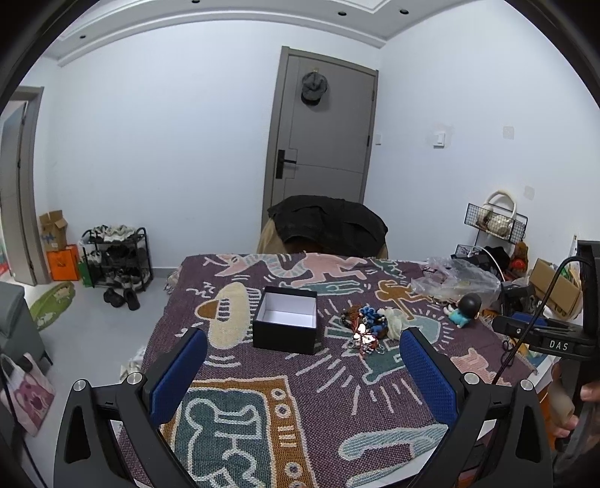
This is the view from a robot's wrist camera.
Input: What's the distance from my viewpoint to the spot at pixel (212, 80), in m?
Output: I'd say 1.288 m.
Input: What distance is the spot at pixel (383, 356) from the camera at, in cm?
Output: I'd estimate 37.7 cm.
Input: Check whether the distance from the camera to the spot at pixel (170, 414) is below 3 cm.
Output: no
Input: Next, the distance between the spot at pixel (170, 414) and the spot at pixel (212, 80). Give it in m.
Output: roughly 2.016 m
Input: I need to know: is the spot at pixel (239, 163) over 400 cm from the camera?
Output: no
